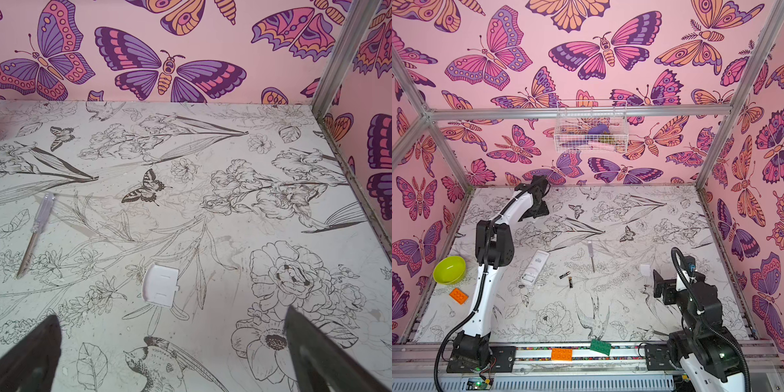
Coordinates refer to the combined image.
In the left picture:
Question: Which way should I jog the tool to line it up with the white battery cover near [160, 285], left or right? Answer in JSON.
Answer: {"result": "left"}

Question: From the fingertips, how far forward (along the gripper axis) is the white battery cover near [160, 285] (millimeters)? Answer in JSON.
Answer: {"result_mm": 160}

